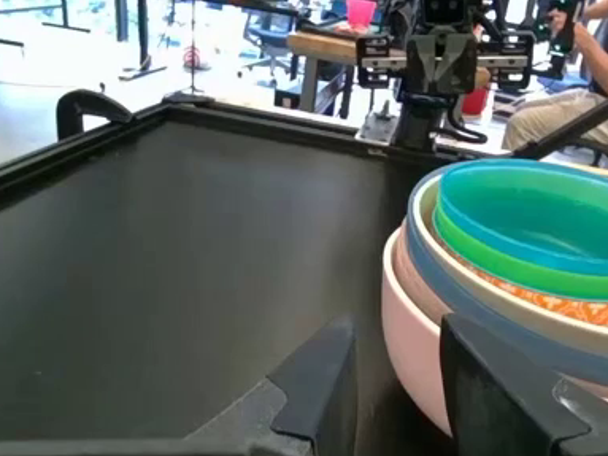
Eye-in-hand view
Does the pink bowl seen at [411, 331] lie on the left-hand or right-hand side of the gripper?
right
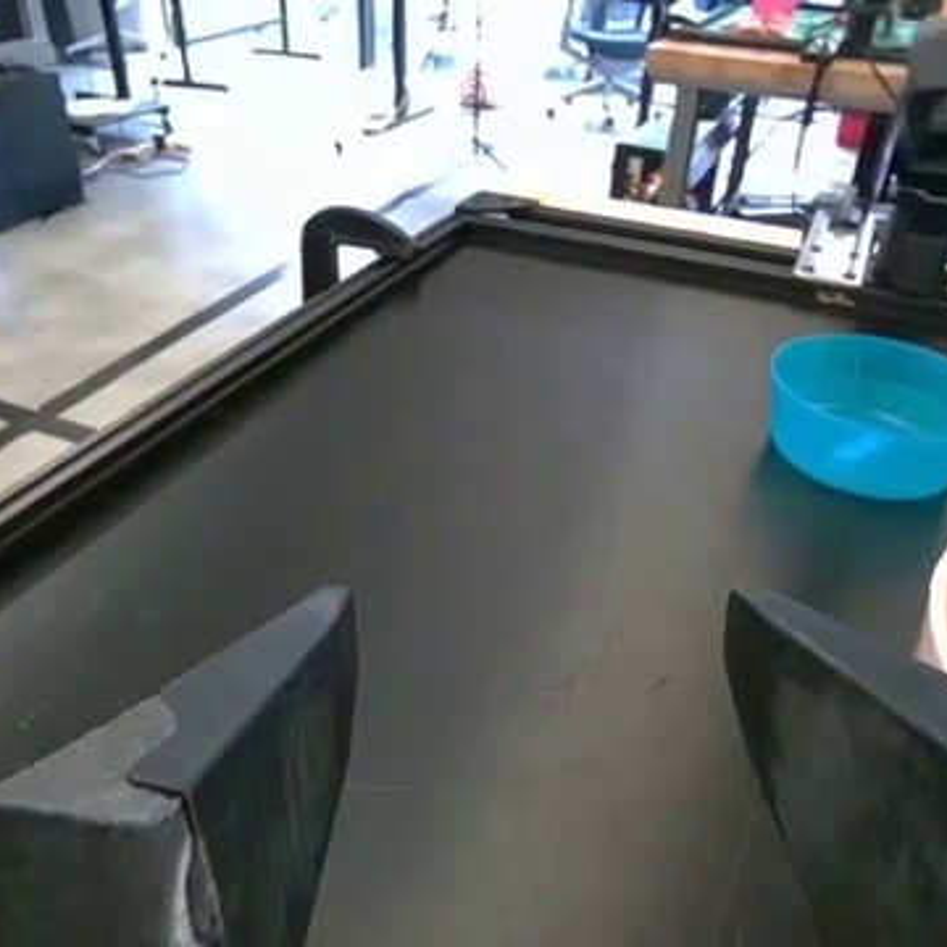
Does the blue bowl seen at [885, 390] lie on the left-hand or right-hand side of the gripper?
right
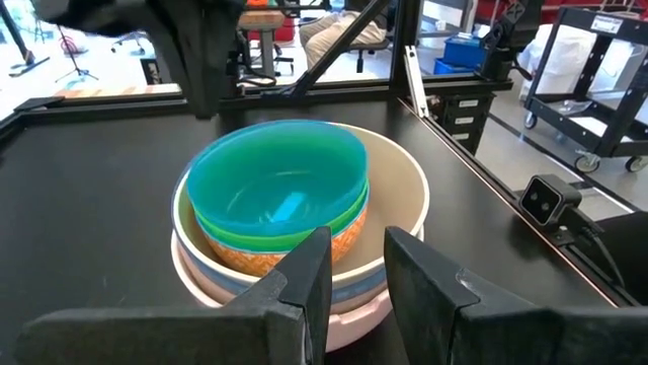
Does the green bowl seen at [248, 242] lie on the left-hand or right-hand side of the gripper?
left
